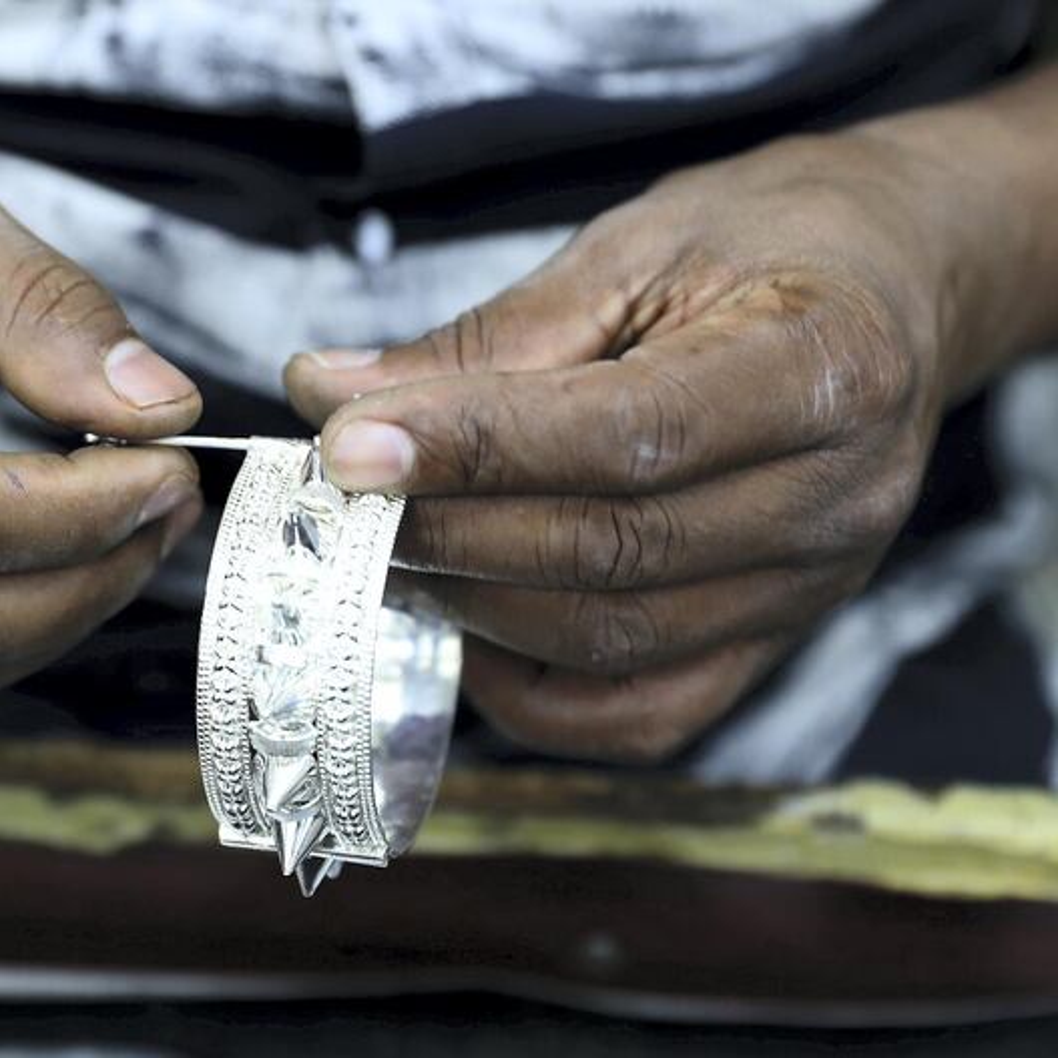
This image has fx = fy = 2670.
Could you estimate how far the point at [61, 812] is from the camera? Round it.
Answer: Close to 46 cm.
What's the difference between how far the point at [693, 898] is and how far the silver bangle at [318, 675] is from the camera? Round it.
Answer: Just about 10 cm.
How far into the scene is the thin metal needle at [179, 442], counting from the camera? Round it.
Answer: Somewhere near 38 cm.
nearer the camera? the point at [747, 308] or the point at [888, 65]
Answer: The nearer one is the point at [747, 308].
